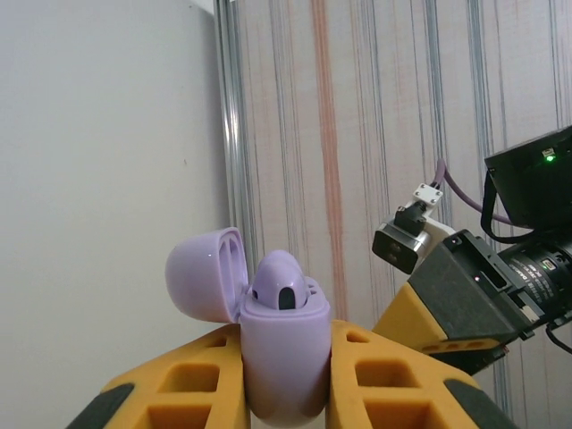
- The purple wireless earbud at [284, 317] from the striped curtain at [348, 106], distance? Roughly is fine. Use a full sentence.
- The 3D distance between the purple wireless earbud at [284, 317] and the striped curtain at [348, 106] comes to 29in.
